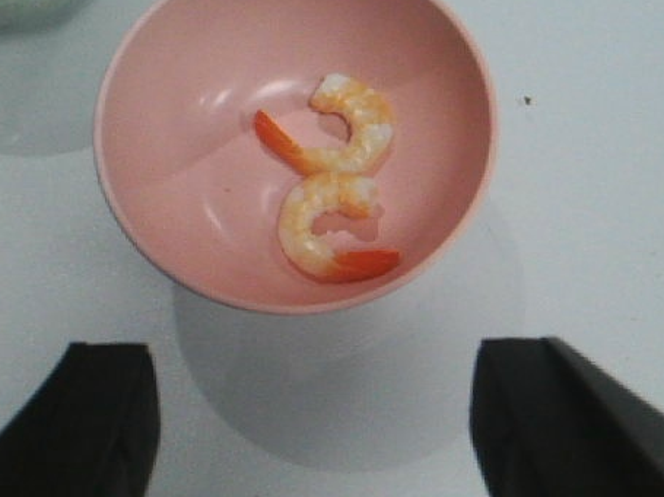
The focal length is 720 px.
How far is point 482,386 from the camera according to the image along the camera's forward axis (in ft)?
0.357

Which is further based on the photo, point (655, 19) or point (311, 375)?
point (655, 19)

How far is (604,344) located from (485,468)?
0.611ft

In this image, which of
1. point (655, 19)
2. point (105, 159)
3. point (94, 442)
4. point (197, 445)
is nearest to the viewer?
point (94, 442)

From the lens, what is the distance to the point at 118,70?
0.241 meters

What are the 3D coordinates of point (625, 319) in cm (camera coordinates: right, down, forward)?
(11.0, 2.6, 28.0)

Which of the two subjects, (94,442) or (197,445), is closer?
(94,442)

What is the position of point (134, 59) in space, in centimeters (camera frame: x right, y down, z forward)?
(-6.9, -6.7, 24.6)

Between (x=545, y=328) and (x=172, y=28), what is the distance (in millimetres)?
178

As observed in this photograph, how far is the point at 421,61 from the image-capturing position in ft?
0.882

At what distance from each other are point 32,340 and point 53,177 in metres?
0.068

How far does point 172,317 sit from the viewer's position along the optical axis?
0.915 ft

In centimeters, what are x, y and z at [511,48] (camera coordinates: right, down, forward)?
(7.8, -8.7, 31.2)

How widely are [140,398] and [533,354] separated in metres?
0.056

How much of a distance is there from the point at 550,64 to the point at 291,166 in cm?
12.2

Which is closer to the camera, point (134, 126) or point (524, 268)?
point (134, 126)

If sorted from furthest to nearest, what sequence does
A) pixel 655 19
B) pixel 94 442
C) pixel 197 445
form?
pixel 655 19, pixel 197 445, pixel 94 442

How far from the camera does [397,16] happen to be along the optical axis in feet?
0.867

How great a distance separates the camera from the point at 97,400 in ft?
0.311

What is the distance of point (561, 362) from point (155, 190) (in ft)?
0.614

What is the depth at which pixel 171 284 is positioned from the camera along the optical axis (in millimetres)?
282

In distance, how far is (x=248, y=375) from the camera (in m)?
0.274

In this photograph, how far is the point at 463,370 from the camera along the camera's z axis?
27.5cm
